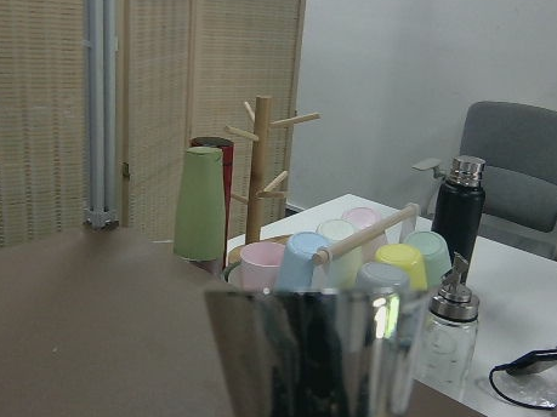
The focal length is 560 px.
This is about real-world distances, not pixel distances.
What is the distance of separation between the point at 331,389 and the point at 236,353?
36mm

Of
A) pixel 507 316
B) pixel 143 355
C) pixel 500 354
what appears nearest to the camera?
pixel 143 355

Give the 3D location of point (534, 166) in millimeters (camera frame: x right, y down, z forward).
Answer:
(941, -155, 2093)

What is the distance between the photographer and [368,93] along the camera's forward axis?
259.3 centimetres

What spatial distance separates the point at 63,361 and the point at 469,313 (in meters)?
0.390

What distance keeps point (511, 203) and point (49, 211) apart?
1.609m

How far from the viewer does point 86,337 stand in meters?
0.552

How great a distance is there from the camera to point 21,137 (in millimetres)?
1214

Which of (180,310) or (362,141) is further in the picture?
(362,141)

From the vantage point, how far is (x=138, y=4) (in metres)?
1.309

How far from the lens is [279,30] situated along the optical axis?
179.5 cm

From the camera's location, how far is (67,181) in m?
1.316

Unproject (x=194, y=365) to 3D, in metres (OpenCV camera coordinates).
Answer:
(-0.078, 0.147, 0.531)

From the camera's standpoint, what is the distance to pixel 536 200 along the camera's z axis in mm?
2045

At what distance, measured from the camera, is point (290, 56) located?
1856 millimetres

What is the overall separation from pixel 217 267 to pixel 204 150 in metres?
0.166

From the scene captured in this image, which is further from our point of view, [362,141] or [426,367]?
[362,141]

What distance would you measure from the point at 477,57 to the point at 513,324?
167.1 cm

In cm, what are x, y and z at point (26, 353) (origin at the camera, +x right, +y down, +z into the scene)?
(-23.3, 13.4, 52.1)

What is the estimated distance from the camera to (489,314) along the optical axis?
88.9 cm

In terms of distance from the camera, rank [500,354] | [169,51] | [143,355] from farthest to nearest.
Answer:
[169,51] → [500,354] → [143,355]

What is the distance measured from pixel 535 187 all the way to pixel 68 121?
5.335 ft

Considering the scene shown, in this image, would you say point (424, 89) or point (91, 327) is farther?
point (424, 89)
